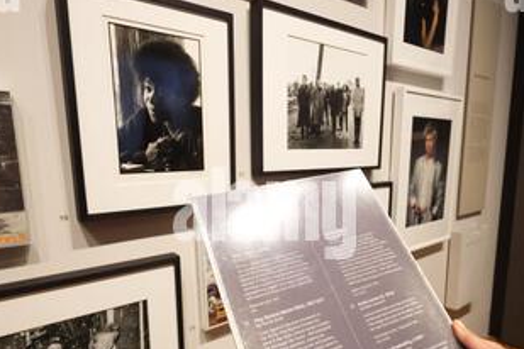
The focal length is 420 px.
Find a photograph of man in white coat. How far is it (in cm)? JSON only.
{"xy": [426, 180], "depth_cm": 101.4}
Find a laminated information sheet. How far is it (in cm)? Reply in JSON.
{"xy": [343, 334], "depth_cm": 40.0}
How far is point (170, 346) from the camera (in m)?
0.626
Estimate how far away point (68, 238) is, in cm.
52.4
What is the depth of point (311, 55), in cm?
70.4
